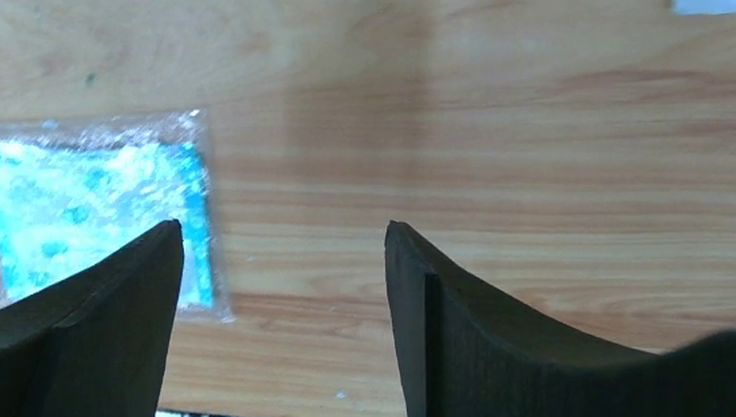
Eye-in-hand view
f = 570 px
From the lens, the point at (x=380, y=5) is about 18cm away.
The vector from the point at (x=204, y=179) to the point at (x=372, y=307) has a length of 8cm.
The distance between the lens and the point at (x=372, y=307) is 23cm.
